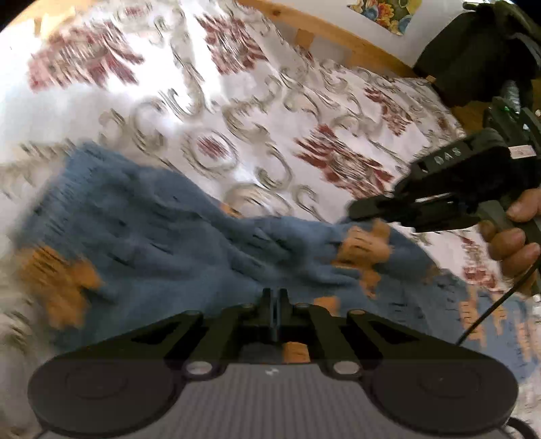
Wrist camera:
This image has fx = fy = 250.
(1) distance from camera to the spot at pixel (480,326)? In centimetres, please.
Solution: 21.8
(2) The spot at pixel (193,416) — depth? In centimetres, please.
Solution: 3.9
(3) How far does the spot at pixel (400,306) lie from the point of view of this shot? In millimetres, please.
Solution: 198
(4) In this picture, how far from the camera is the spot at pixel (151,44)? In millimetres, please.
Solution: 239
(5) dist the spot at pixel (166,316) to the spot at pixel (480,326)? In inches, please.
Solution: 13.3
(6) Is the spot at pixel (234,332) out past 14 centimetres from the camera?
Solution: No.
